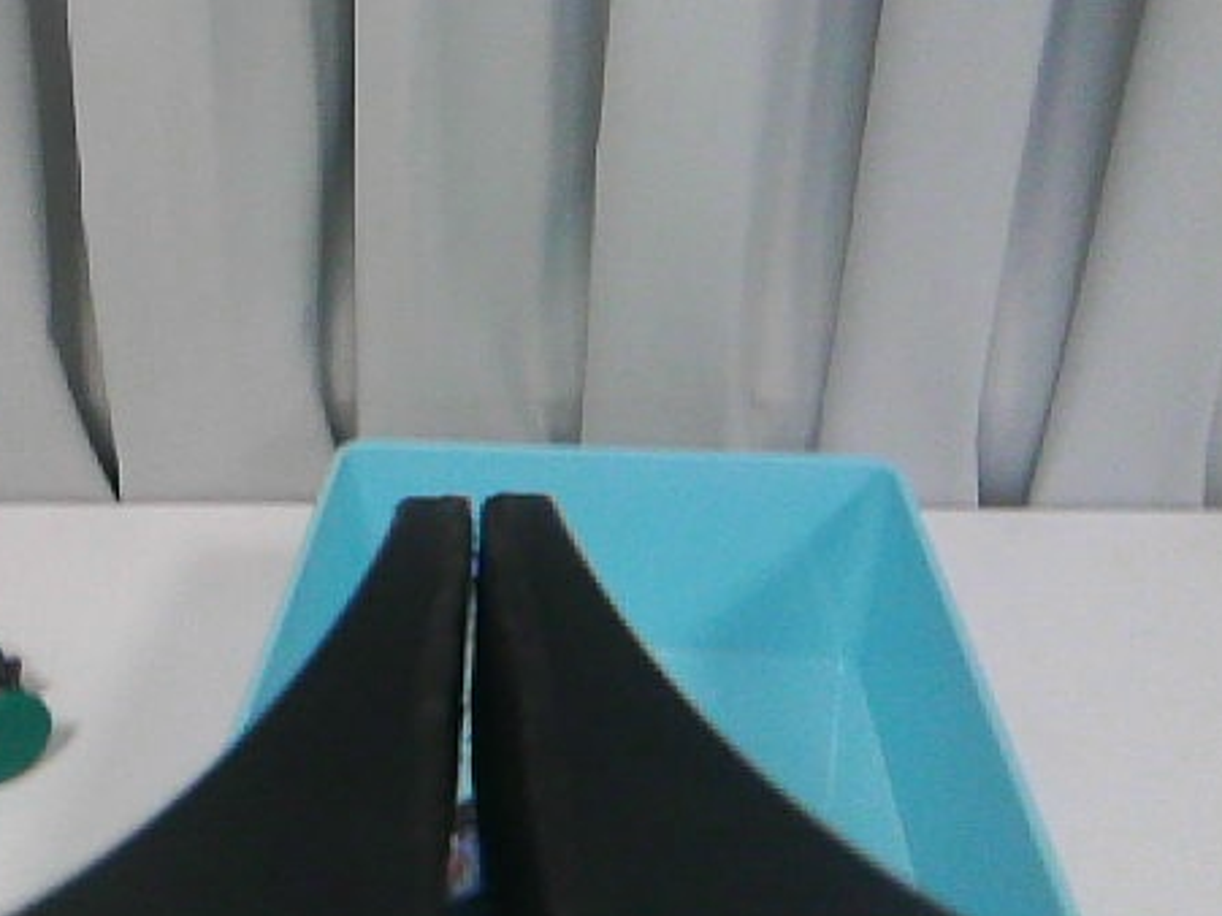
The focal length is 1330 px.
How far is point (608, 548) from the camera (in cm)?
57.9
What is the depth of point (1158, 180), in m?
0.606
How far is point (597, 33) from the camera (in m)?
0.614
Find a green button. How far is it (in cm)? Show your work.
Location: (6, 722)
Opposite edges: (2, 689), (2, 779)
Size in pixels = 779 - 689 = 90 px
Real size ≈ 3.6 cm
Depth = focal length × real size / size in pixels = 1330 × 3.6 / 90 = 53.2 cm
